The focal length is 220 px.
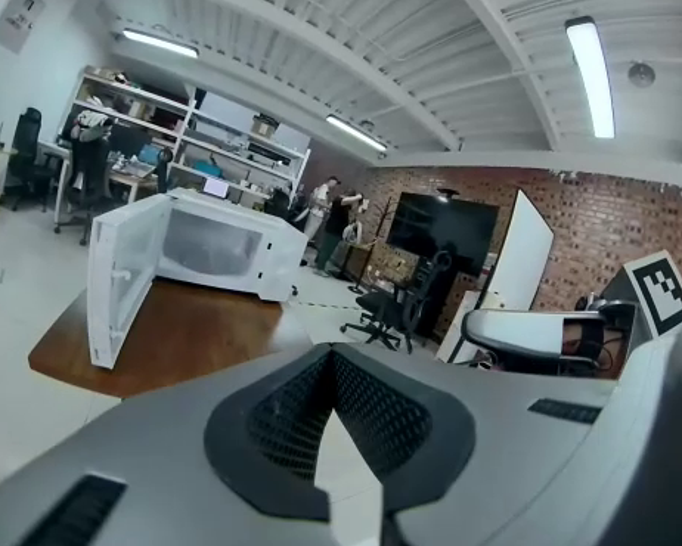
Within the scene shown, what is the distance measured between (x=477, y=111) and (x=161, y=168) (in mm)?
3577

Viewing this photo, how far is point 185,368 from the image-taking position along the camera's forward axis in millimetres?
356

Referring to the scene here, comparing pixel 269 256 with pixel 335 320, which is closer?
pixel 269 256

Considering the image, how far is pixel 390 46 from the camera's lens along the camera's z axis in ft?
4.83

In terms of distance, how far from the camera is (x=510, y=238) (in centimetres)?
129.7

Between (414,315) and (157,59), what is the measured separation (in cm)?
503.2

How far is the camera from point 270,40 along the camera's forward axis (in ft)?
5.64

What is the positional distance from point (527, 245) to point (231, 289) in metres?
2.03

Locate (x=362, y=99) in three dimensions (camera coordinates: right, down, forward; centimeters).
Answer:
(33.9, -256.5, 269.4)

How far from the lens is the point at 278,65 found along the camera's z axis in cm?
226.2

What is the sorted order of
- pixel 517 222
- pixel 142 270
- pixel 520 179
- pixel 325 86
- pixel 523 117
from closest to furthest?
1. pixel 142 270
2. pixel 517 222
3. pixel 523 117
4. pixel 520 179
5. pixel 325 86

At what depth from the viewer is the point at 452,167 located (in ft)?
9.70

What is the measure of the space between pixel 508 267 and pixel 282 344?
1.59 meters

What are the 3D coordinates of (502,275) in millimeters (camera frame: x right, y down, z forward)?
(1123, 52, 1381)

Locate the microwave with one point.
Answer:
[213, 242]

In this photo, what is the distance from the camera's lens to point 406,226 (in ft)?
8.67

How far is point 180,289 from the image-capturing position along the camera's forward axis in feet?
1.81

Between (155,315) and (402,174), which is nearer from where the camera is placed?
(155,315)
